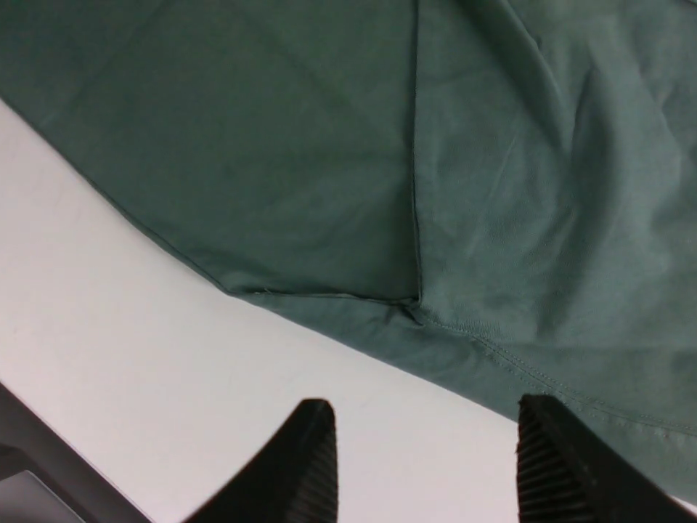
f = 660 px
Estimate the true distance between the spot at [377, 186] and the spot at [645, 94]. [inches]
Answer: about 5.7 inches
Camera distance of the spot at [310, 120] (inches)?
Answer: about 14.0 inches
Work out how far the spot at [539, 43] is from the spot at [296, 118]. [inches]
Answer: about 5.2 inches
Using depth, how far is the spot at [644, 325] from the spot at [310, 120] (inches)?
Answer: about 7.9 inches
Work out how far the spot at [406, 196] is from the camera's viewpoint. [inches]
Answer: about 13.4 inches
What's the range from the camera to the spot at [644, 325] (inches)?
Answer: about 12.5 inches
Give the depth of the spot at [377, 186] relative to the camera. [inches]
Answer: about 13.5 inches
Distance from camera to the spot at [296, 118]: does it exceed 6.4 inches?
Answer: yes
